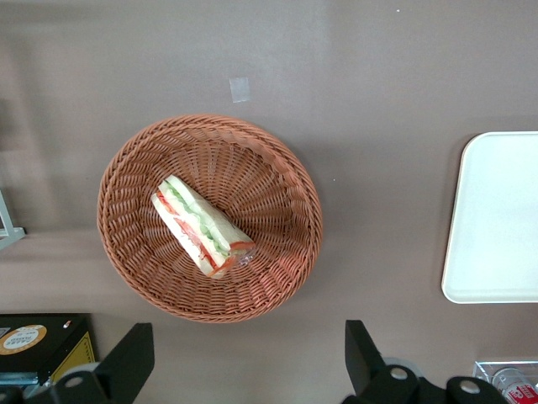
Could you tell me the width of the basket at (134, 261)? 29.3cm
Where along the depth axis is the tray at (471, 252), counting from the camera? 49.2cm
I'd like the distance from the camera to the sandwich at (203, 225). 38.6cm
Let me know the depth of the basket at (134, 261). 46.6cm
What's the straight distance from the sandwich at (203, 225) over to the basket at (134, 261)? 15.1cm
